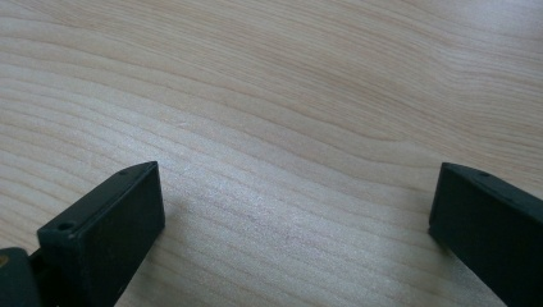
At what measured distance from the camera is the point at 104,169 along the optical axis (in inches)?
4.20

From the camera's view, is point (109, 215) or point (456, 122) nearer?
point (109, 215)

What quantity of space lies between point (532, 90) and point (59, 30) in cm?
22.5

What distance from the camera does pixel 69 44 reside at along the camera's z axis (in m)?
0.137

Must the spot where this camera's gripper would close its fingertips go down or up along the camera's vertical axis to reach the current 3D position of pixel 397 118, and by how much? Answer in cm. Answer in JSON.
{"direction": "up", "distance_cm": 2.1}

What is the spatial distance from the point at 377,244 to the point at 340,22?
0.355 feet

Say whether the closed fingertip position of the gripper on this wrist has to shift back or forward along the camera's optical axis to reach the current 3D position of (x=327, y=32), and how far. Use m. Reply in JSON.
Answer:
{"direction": "forward", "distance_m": 0.025}

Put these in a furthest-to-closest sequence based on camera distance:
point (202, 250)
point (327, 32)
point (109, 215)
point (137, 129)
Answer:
1. point (327, 32)
2. point (137, 129)
3. point (202, 250)
4. point (109, 215)

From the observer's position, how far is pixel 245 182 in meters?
0.103

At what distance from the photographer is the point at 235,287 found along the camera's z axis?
88mm

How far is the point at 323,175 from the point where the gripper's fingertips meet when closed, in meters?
0.014

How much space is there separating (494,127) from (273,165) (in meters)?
0.091

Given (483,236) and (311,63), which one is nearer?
(483,236)

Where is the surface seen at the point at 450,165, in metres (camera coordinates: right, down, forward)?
(0.051, 0.004, 0.078)

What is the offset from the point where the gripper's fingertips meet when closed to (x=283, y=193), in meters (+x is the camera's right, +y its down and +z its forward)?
(-0.004, 0.008, -0.011)

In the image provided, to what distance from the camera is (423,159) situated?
0.106m

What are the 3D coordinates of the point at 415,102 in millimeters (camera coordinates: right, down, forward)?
(61, -21, 117)

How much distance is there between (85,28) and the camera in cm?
14.1

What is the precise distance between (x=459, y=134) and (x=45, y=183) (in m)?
0.162

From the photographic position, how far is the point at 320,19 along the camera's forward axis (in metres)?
0.141

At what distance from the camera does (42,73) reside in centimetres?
12.9

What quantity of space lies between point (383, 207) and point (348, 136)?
3.0cm

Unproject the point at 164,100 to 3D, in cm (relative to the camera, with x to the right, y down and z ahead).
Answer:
(-4.6, -2.3, 12.0)

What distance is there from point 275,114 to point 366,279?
0.227 ft

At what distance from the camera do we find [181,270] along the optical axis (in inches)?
3.56

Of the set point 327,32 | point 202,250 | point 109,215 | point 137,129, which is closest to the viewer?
point 109,215
